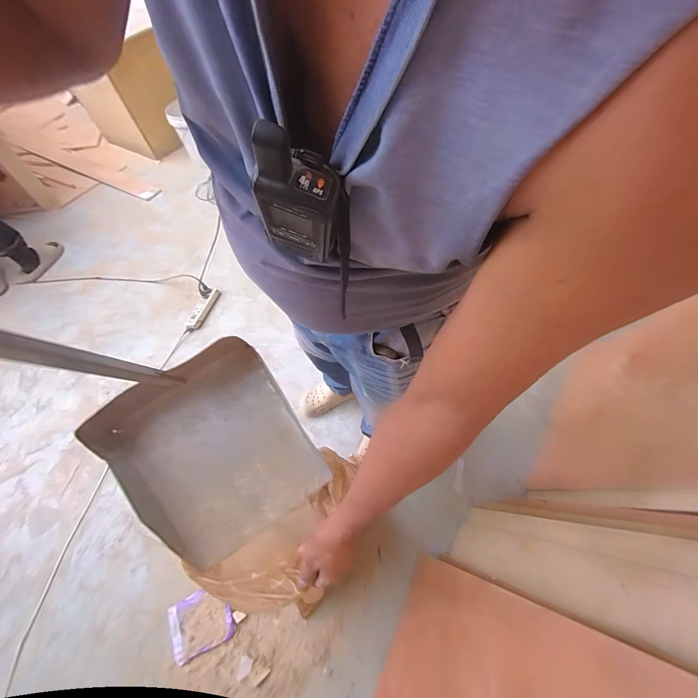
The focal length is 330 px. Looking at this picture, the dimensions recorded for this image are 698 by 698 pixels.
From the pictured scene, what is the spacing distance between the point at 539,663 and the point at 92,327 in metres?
1.945

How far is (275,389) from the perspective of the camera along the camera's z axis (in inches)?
25.16

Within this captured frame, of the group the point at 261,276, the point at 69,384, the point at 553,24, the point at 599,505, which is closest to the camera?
the point at 553,24

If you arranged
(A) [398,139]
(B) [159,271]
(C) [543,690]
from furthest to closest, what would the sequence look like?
1. (B) [159,271]
2. (C) [543,690]
3. (A) [398,139]

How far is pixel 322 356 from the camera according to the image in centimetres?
86.3

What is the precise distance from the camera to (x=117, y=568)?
1054 mm

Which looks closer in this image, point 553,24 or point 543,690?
point 553,24

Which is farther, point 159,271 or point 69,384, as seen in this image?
point 159,271

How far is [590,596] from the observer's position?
0.596 m

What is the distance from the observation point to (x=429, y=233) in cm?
19.9

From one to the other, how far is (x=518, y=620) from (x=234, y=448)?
0.604 meters

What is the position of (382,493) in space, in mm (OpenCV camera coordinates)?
(39, 167, 386)

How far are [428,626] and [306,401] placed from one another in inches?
29.19

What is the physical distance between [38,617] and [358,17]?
1.560 m

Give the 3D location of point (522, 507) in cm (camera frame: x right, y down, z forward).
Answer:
(49.2, 45.0, 94.8)

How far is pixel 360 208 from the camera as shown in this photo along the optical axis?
206mm

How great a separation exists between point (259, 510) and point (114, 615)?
2.708 ft

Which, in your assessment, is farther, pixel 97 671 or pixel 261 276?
pixel 97 671

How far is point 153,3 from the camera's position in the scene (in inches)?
6.94

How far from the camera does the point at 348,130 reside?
0.172m

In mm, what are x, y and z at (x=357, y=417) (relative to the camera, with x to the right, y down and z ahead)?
(30, 246, 1208)

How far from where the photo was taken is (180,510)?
572 mm

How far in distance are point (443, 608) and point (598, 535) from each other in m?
0.385
